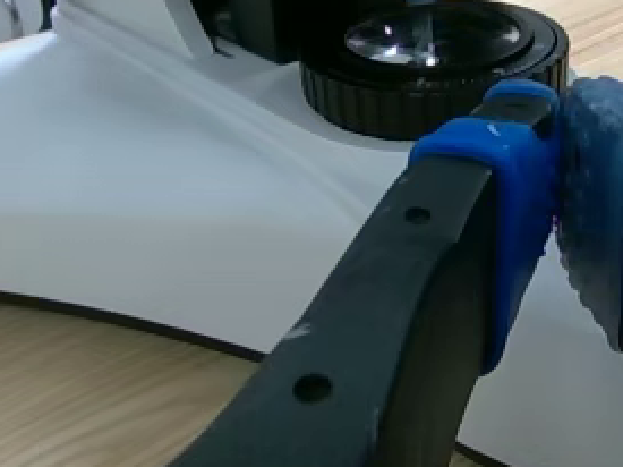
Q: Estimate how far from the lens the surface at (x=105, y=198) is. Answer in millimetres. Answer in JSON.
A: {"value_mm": 232}
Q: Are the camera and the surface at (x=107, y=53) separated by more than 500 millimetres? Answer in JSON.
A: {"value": false}
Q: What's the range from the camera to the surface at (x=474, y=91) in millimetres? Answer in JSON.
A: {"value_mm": 187}
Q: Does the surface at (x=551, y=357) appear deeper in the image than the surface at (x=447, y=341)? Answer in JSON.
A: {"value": true}
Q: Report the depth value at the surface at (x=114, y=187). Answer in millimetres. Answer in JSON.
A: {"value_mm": 232}
